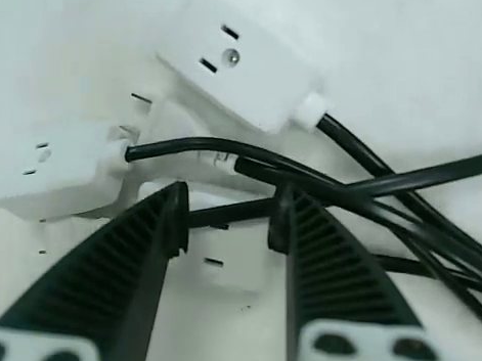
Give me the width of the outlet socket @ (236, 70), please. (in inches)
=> Somewhere near 1.0 in.
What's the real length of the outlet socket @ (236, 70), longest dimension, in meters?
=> Somewhere around 0.047 m.
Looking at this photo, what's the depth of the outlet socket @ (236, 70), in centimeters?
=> Depth: 13.6 cm.
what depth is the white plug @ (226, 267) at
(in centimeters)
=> Its depth is about 14.1 cm.
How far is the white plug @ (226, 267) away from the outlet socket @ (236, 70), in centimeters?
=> Best guess: 6.0 cm.
